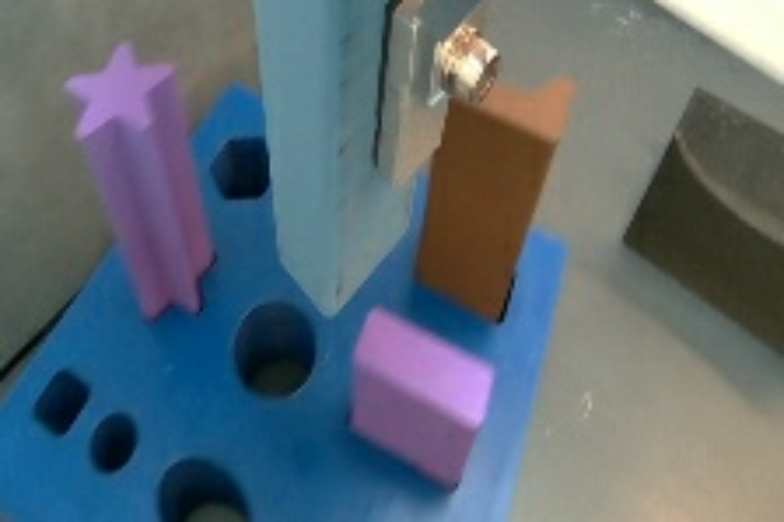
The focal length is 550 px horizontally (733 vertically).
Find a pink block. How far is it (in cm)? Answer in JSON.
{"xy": [418, 397], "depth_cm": 21.4}
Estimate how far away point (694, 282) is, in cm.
35.0
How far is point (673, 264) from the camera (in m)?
0.355
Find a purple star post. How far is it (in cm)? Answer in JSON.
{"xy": [131, 127], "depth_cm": 21.7}
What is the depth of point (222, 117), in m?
0.361
